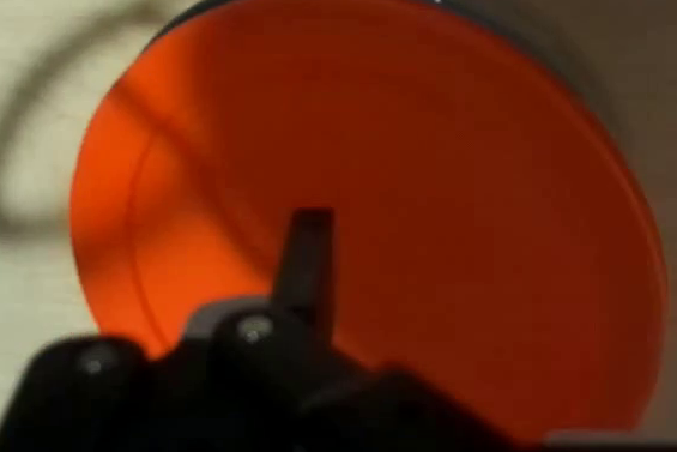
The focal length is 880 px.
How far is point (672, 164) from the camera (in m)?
0.268
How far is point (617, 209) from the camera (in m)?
0.193
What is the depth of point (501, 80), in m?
0.188
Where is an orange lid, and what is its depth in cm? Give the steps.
Pixel: (326, 94)
Endpoints: (89, 127), (661, 259)
Size in pixels = sqrt((661 - 89)^2 + (259 - 127)^2) = 587 px
Real size: about 13.9 cm
Distance from the camera = focal length * real size / size in pixels = 880 * 13.9 / 587 = 20.8 cm
